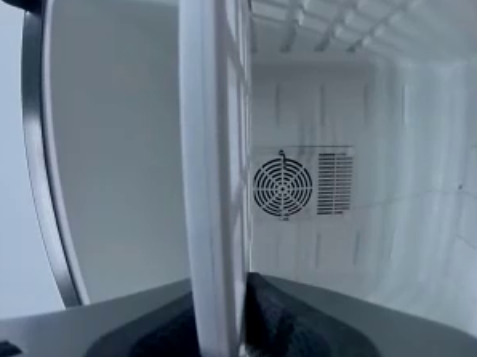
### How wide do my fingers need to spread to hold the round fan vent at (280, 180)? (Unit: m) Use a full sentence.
In reality, the round fan vent at (280, 180) is 0.083m wide.

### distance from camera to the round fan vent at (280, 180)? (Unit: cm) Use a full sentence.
The round fan vent at (280, 180) has a depth from the camera of 32.4cm.

